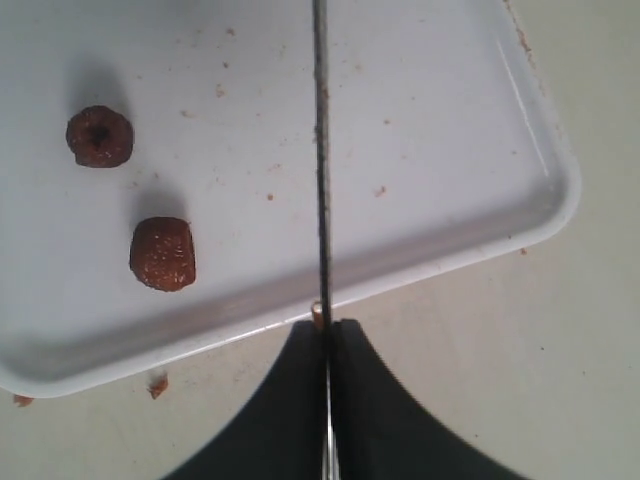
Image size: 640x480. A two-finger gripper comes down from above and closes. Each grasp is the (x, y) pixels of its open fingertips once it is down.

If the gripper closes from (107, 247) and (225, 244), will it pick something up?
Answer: Yes

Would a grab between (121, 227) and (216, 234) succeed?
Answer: Yes

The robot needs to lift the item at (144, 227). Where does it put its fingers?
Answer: [[109, 256], [223, 253]]

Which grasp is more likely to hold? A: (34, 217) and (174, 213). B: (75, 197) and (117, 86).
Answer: B

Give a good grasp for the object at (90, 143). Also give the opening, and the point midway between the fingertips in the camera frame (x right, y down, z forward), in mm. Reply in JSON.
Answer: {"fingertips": [[59, 180], [147, 103]], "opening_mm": 49, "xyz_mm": [-92, -34, 214]}

